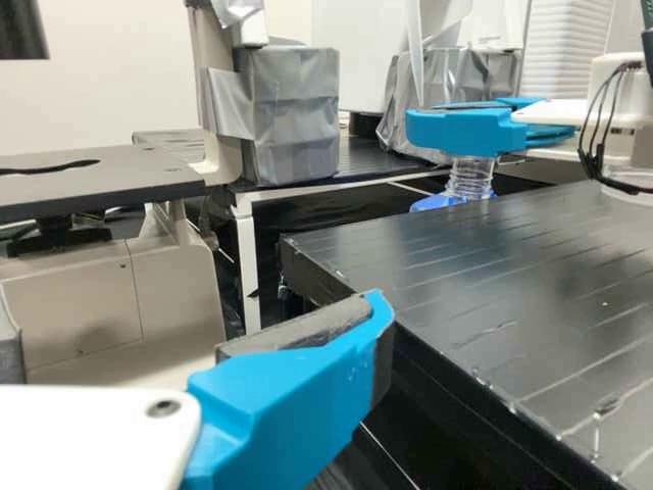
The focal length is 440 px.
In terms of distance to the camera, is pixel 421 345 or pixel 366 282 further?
pixel 366 282

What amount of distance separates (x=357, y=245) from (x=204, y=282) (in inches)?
6.42

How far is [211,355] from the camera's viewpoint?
0.389 m

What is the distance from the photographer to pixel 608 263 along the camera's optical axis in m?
0.236

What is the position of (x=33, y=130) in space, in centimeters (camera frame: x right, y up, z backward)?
(-53.2, 21.0, -81.6)

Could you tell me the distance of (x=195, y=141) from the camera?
69.3cm

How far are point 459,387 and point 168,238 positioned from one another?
0.280m

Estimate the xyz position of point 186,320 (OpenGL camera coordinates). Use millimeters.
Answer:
(-116, -62, -371)

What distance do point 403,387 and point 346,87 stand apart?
569 millimetres

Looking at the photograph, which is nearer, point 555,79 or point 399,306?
point 399,306

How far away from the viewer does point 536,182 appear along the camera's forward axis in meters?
0.730

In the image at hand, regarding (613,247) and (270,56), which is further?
(270,56)

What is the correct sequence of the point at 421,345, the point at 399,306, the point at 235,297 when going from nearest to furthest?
1. the point at 421,345
2. the point at 399,306
3. the point at 235,297

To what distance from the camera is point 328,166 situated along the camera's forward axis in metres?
0.411

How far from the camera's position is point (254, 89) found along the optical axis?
358 millimetres

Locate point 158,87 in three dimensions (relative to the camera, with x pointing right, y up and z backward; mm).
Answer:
(-330, 312, -884)

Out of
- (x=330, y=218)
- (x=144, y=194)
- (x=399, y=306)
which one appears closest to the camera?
(x=399, y=306)

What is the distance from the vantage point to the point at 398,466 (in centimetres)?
22.0

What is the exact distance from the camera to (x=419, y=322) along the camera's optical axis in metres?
0.182

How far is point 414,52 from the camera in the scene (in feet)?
1.301

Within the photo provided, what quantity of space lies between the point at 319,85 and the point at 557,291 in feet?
0.861

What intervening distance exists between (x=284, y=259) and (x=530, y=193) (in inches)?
8.69

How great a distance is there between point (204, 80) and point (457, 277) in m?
0.264
